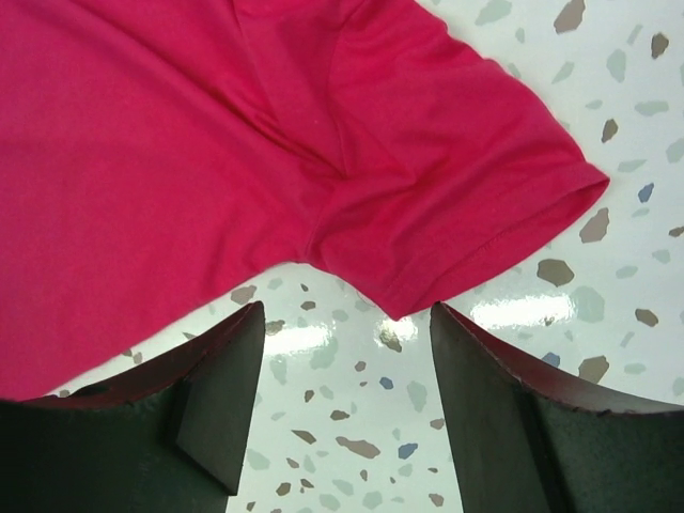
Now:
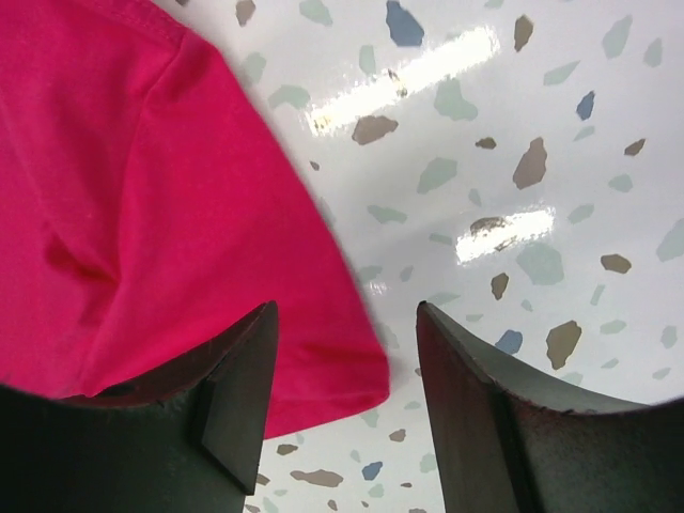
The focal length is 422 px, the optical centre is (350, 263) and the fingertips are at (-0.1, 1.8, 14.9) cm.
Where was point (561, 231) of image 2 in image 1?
[608, 282]
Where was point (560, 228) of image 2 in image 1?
[607, 279]
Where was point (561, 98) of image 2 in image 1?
[628, 183]
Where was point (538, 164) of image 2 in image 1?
[601, 227]
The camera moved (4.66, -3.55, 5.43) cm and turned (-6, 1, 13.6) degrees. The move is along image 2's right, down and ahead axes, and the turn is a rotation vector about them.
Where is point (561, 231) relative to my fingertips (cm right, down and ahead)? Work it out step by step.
In image 1: (608, 282)
Lens distortion: small
Without the rotation = (608, 282) rotated by (6, -1, -13.6) degrees = (592, 178)
Disparity in y = 178 - 231 = -53 px
Pixels from centre = 178 - 263 = -85 px
Depth = (focal length · move down - pixels from centre · move ahead) / disparity = (422 · (-3.55) - (-85) · 5.43) / (-53) = (-1498.1 - (-461.55)) / (-53) = -1036.55 / (-53) = 19.6 cm
Right of the camera = (x - centre x) · depth / focal length = (561 - 350) · 19.6 / 422 = 9.8 cm
Down from the camera = (y - centre y) · depth / focal length = (231 - 263) · 19.6 / 422 = -1.5 cm
From the fingertips = (right, down, depth) - fingertips = (9.8, -1.5, 19.6) - (-0.1, 1.8, 14.9) = (9.9, -3.3, 4.7) cm
Would the fingertips close on that exact spot? no
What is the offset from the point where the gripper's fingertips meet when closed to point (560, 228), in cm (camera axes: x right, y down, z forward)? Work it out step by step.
In image 1: (607, 279)
Lens distortion: small
Without the rotation = (607, 279) rotated by (6, -1, -13.6) degrees = (591, 175)
Disparity in y = 175 - 228 = -53 px
Pixels from centre = 175 - 263 = -88 px
Depth = (focal length · move down - pixels from centre · move ahead) / disparity = (422 · (-3.55) - (-88) · 5.43) / (-53) = (-1498.1 - (-477.84)) / (-53) = -1020.26 / (-53) = 19.3 cm
Right of the camera = (x - centre x) · depth / focal length = (560 - 350) · 19.3 / 422 = 9.6 cm
Down from the camera = (y - centre y) · depth / focal length = (228 - 263) · 19.3 / 422 = -1.6 cm
From the fingertips = (right, down, depth) - fingertips = (9.6, -1.6, 19.3) - (-0.1, 1.8, 14.9) = (9.7, -3.4, 4.4) cm
Would the fingertips close on that exact spot? no
